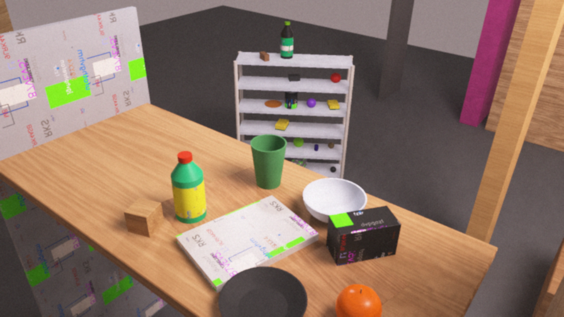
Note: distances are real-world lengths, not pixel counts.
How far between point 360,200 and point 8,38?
94.3cm

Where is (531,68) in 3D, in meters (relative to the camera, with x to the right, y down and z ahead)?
(0.884, -0.318, 1.593)

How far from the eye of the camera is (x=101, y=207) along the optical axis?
1.026m

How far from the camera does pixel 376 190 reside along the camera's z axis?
107.27 inches

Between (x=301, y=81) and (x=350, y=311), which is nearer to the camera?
(x=350, y=311)

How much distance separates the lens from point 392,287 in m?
0.837

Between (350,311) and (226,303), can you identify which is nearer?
(350,311)

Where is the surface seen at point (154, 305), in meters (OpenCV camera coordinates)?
(-0.540, 0.625, 1.905)

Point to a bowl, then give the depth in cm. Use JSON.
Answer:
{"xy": [333, 197], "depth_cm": 105.4}

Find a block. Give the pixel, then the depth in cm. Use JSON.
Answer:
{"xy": [144, 217], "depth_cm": 91.6}

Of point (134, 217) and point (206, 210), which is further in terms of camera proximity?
point (206, 210)

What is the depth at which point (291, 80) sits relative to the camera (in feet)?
8.548

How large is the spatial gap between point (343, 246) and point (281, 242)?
0.426ft

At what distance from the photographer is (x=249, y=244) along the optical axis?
904 millimetres

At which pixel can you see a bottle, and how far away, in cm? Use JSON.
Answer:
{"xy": [188, 190], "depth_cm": 93.6}

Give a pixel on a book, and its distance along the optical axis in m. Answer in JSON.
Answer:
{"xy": [245, 240], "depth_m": 0.914}

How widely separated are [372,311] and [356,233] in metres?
0.166

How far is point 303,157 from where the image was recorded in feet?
9.030

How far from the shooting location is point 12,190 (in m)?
1.244

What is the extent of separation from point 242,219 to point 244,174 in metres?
0.204

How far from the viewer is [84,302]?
1587 mm
